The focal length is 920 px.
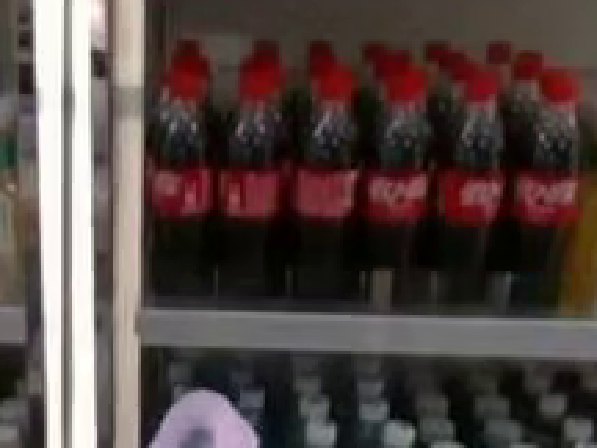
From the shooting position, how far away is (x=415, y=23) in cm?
124.1

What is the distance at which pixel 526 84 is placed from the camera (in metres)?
0.97

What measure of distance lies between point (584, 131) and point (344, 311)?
0.30 metres

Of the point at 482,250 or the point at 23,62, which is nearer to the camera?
the point at 23,62

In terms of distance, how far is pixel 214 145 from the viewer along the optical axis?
0.94m

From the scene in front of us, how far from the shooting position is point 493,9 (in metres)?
1.25

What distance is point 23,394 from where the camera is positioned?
3.512ft

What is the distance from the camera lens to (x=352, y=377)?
112.3 centimetres

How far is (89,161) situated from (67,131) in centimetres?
3.6

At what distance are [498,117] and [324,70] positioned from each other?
0.18 m

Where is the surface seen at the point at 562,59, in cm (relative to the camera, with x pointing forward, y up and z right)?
(127.8, 20.3, 32.7)

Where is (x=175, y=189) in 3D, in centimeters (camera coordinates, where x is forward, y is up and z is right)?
(90.7, 3.3, -12.3)

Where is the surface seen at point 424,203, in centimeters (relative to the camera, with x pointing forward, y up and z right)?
(94.4, 1.7, 11.9)

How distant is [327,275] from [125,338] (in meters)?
0.21

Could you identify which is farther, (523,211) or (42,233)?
(523,211)

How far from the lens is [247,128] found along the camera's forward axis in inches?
36.16

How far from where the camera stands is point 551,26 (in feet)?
4.15

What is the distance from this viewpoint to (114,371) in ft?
2.96

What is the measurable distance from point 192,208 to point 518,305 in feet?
1.13

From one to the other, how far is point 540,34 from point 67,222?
2.388ft
